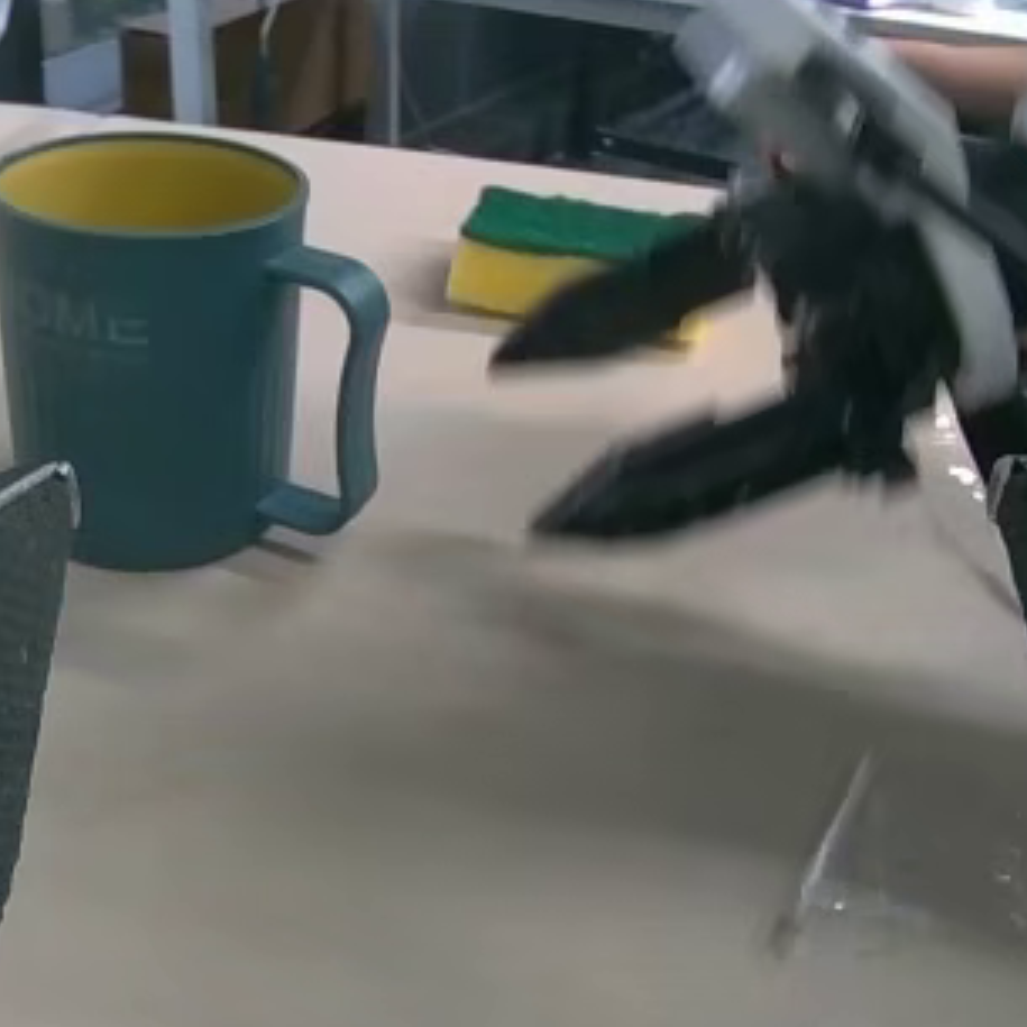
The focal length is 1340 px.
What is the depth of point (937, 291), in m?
0.27
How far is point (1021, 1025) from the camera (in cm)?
23.5
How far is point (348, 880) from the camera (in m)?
0.25
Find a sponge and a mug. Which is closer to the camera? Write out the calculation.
Sponge: at (526, 250), depth ≈ 47.5 cm
Mug: at (153, 260), depth ≈ 29.6 cm
Depths: 29.6 < 47.5
Closer to the camera: mug
